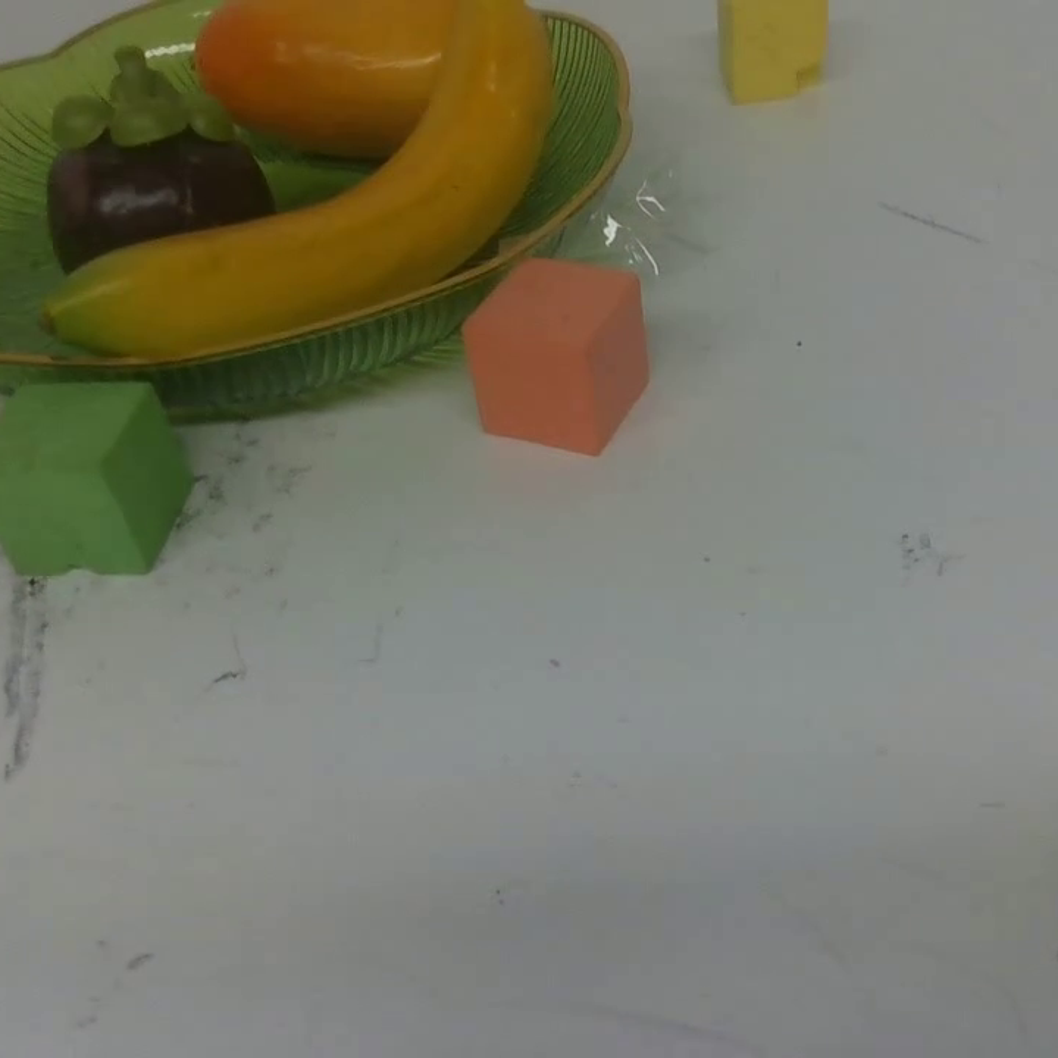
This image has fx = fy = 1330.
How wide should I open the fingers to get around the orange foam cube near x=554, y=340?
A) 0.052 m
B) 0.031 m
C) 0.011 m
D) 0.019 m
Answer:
A)
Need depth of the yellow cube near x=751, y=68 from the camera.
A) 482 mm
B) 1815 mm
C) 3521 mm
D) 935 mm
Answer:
A)
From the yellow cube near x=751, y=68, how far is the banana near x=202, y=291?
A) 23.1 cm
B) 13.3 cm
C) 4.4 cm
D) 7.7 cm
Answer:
A)
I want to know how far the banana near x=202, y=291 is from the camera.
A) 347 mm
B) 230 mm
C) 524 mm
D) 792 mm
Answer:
A)
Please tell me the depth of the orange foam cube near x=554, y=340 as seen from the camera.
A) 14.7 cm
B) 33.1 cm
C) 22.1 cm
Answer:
B)
